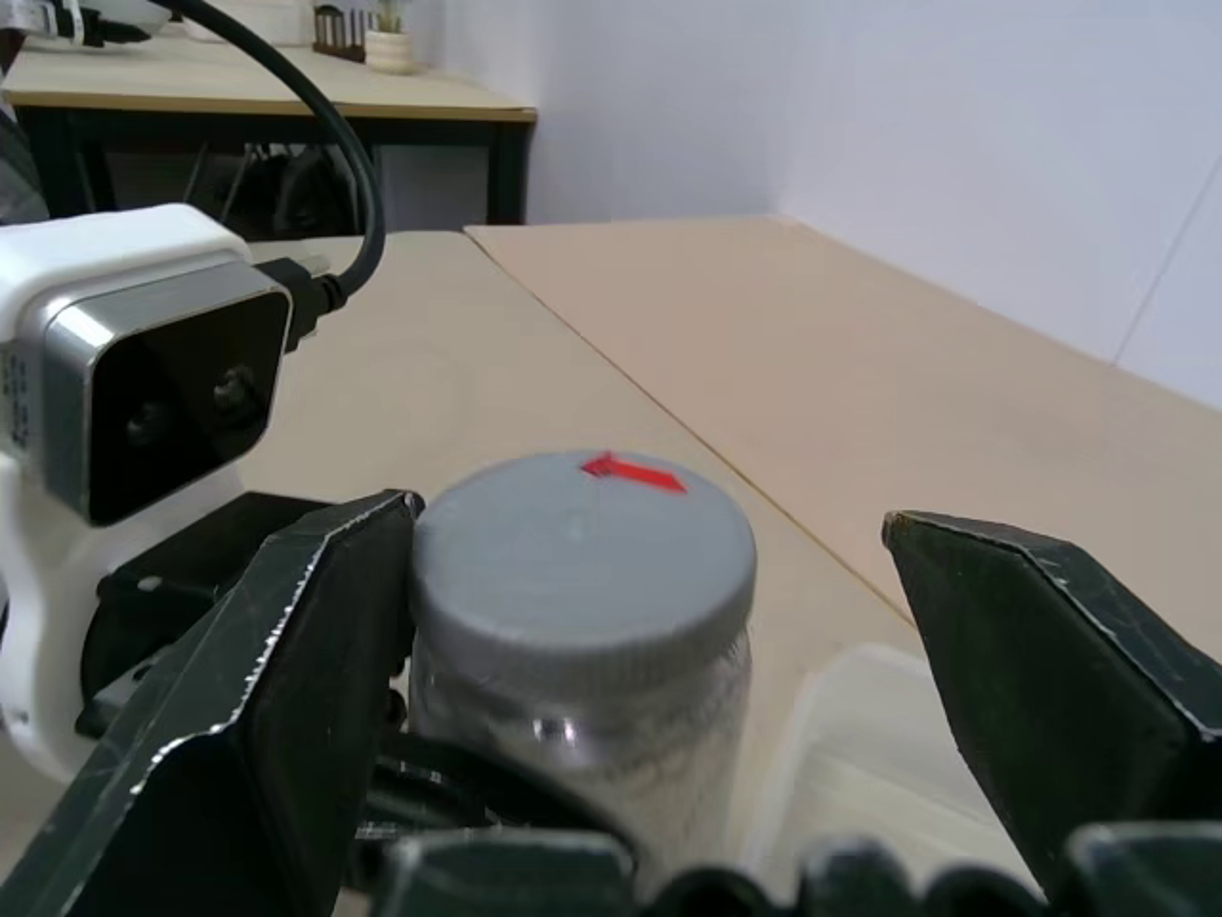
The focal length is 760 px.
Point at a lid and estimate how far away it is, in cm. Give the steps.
Location: (581, 543)
Opposite edges: (419, 582), (755, 569)
Apparent span = sqrt((755 - 419)^2 + (582 - 569)^2) = 336 px
Real span ≈ 4.3 cm
Depth = focal length * real span / apparent span = 760 * 4.3 / 336 = 9.7 cm
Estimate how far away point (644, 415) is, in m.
0.438
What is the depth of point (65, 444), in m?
0.113
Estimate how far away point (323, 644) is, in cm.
6.8
